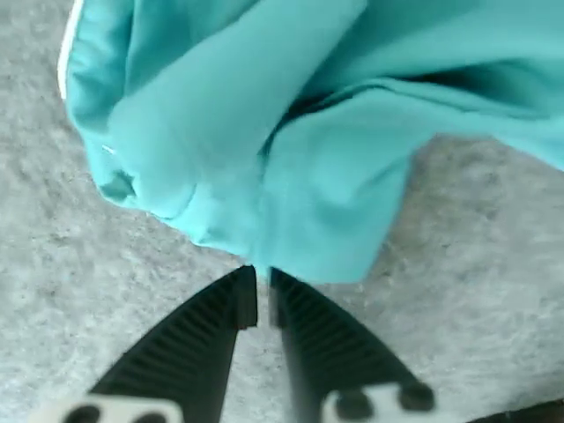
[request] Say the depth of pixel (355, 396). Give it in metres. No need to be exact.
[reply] Approximately 0.08 metres.
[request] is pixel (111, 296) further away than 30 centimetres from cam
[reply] No
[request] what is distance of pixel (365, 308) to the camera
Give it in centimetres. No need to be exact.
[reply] Around 20 centimetres.
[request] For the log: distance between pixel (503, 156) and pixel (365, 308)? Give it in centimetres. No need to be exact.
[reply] Approximately 9 centimetres.
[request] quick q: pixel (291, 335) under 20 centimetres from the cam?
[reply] Yes
